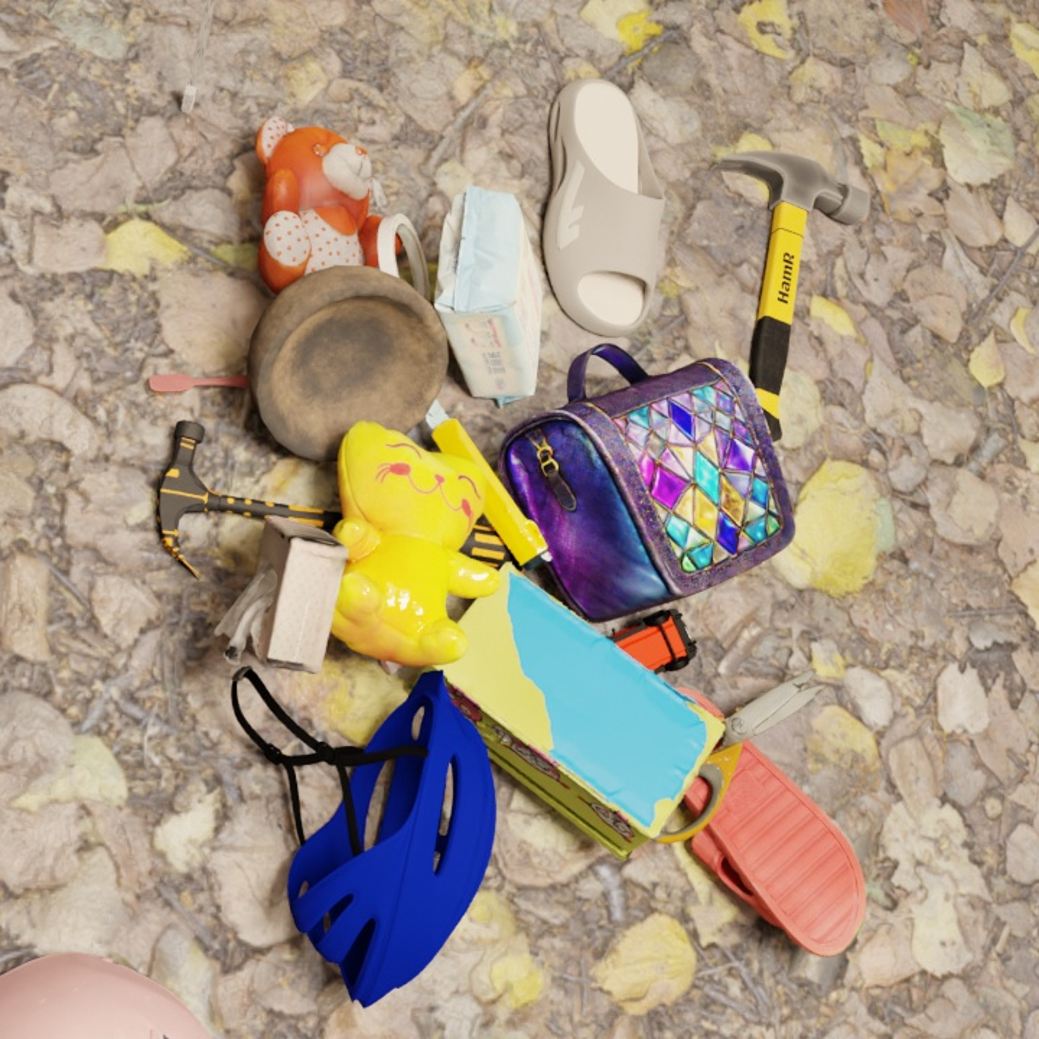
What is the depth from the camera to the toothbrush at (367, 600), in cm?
105.8
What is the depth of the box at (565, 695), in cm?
105.0
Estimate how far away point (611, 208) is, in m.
1.196
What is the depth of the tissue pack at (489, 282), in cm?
111.7
